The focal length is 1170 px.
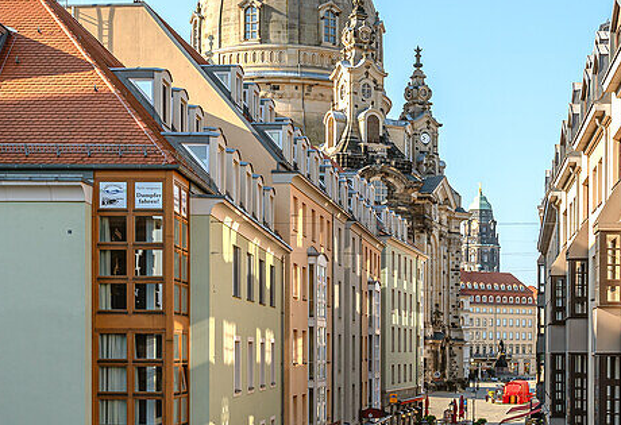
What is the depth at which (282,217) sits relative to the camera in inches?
1618

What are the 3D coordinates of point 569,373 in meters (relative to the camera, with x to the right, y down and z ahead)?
(7.43, 4.61, 33.33)

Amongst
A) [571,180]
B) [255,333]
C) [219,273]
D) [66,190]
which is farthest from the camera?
[571,180]

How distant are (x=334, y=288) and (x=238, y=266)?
21968 mm

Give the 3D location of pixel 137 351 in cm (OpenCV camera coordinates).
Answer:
(-366, 294, 2489)

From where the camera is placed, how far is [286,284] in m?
39.7

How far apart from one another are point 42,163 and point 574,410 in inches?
650

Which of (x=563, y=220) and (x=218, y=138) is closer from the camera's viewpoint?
(x=218, y=138)

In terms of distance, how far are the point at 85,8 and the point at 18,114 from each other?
10.8 meters

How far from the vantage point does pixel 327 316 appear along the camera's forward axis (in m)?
50.4

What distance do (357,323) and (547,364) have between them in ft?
74.3

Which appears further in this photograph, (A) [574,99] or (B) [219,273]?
(A) [574,99]

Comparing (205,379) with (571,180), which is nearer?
(205,379)

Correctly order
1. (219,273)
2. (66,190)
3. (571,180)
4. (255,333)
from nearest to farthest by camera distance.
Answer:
(66,190) → (219,273) → (255,333) → (571,180)

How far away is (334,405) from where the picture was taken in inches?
2144

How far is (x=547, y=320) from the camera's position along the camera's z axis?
43.8 m

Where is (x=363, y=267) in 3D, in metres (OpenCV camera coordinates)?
(3.03, 3.13, 66.13)

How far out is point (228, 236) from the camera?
3021 centimetres

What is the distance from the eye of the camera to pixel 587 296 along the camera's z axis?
30.4 metres

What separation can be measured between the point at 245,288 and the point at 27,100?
9.20 metres

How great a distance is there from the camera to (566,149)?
4581 cm

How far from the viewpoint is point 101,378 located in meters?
24.8

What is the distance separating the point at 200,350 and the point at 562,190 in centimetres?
2349
